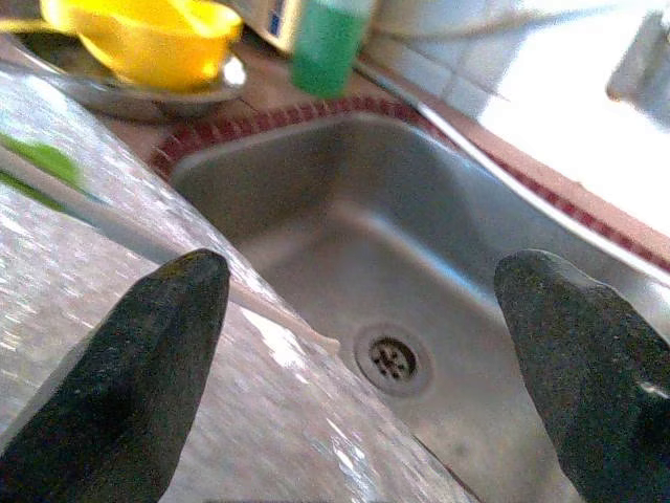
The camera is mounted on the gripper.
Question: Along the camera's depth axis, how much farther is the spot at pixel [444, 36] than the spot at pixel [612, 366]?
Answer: about 424 millimetres

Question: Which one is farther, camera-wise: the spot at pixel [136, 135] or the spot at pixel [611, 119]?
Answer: the spot at pixel [611, 119]

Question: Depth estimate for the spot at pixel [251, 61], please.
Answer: about 427 millimetres

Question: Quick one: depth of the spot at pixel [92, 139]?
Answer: about 240 millimetres

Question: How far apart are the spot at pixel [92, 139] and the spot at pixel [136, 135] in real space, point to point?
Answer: about 43 millimetres

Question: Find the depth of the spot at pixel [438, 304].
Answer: about 479 millimetres

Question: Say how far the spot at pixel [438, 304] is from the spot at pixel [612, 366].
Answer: about 425 millimetres

